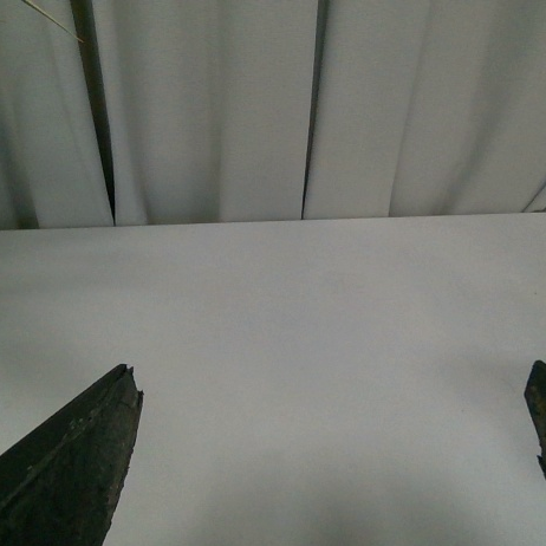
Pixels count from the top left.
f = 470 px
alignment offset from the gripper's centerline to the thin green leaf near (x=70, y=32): 19.0 cm left, 5.8 cm up
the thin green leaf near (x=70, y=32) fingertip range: 42.8 cm
